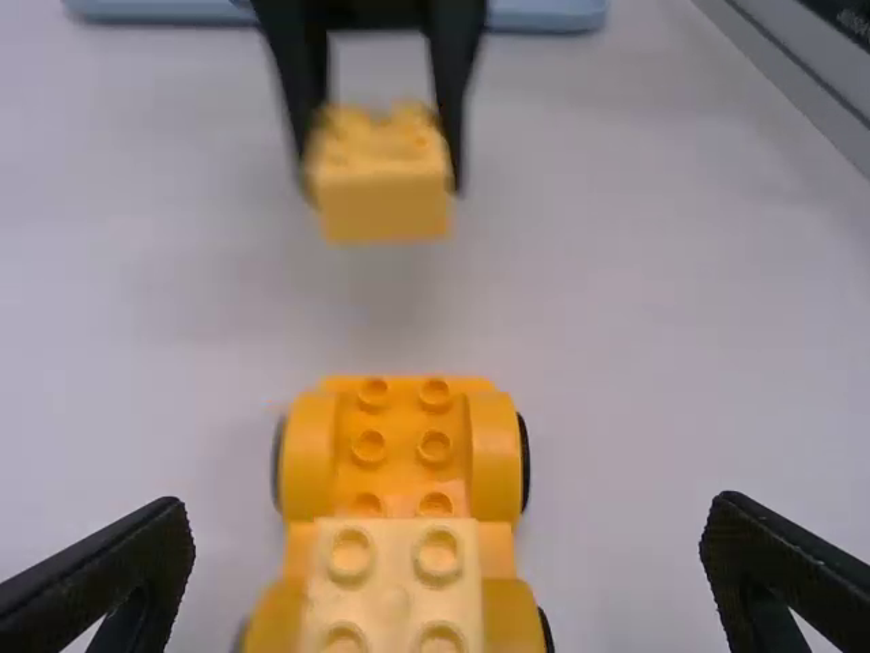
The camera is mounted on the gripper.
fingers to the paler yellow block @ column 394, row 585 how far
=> 1.5 cm away.
